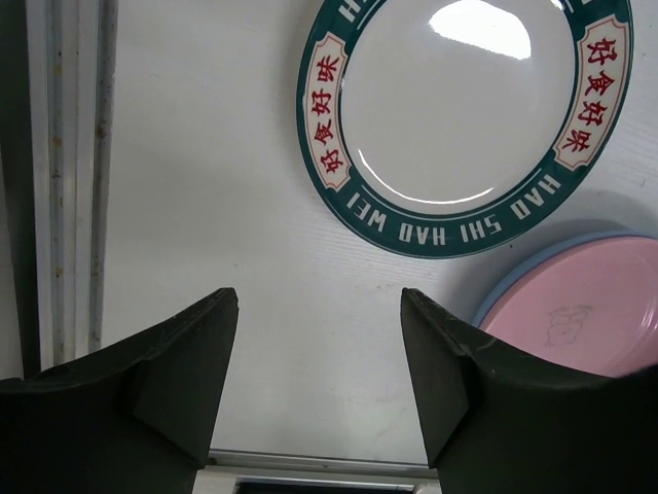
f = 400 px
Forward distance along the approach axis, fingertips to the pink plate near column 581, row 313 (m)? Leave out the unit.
0.091
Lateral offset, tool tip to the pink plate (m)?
0.218 to the right
